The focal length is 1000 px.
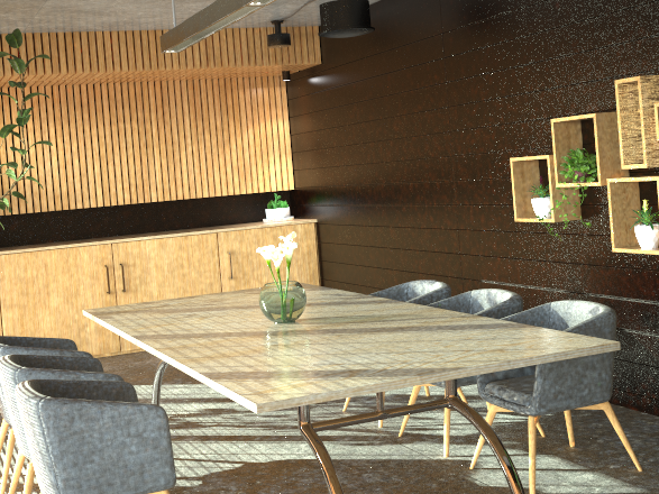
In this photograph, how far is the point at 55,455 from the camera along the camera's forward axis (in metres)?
4.48

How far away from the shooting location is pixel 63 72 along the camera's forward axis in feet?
33.1

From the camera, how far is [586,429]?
672 centimetres

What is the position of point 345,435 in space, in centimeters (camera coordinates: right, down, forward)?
(11, 130, 701)

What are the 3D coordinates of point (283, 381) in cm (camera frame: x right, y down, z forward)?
(-20, 59, 443)

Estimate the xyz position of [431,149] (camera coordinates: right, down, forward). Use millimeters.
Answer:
(946, -903, 9252)

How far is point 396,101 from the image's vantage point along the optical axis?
976 cm

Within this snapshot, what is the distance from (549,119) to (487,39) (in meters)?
1.03

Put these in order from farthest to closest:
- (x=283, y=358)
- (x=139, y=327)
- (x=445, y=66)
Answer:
(x=445, y=66), (x=139, y=327), (x=283, y=358)

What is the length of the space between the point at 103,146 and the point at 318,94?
2562 mm

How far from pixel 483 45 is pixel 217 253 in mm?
4408

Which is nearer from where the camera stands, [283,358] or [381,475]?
[283,358]

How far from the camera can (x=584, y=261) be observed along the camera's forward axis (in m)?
7.42

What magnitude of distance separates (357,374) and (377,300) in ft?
7.91

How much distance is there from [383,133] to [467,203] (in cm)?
165

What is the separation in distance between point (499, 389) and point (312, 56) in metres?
6.24

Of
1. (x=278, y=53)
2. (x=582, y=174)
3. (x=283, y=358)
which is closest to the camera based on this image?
(x=283, y=358)

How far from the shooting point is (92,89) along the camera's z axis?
37.2ft

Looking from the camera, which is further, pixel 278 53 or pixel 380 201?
pixel 278 53

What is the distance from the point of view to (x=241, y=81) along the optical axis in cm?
1208

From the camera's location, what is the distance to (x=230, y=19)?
6.47m

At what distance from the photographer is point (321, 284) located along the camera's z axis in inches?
471

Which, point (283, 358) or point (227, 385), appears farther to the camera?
point (283, 358)
